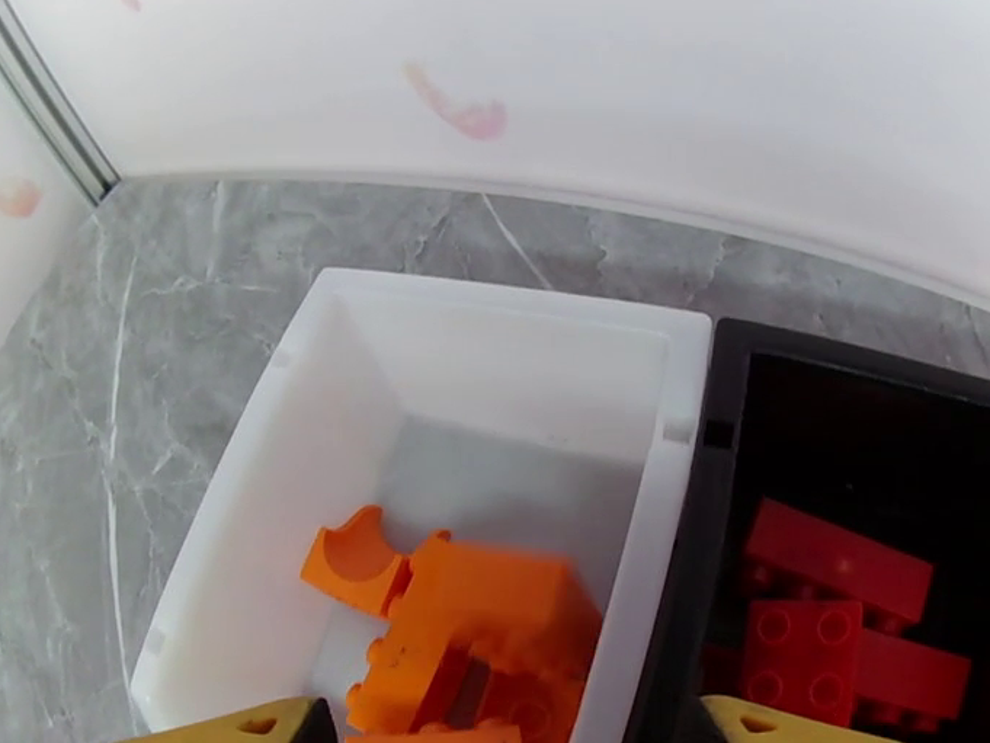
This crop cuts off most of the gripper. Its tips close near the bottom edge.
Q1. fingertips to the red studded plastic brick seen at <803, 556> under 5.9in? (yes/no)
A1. yes

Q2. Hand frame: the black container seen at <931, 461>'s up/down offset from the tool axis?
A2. up by 0.4in

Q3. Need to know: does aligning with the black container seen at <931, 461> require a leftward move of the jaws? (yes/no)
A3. no

